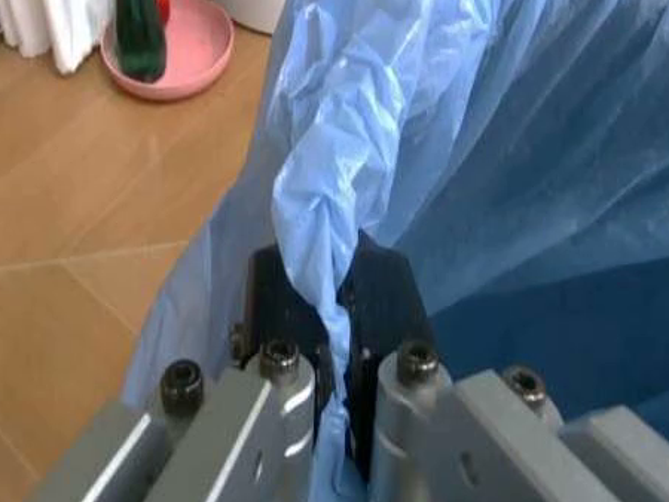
Depth reading at pixel (x=637, y=147)? In centimeters, please. Just the number. 19.3
Depth reading at pixel (x=412, y=37)? In centimeters, please. Just the number. 11.9
Depth reading at pixel (x=2, y=343)? In centimeters, please. Just the number. 49.4
Depth reading at pixel (x=246, y=75)? In centimeters, please. Just the number. 77.1
Depth reading at pixel (x=390, y=89)? In centimeters, please. Just the number. 11.2
Depth reading at pixel (x=34, y=141)? In centimeters, please. Just the number. 63.9
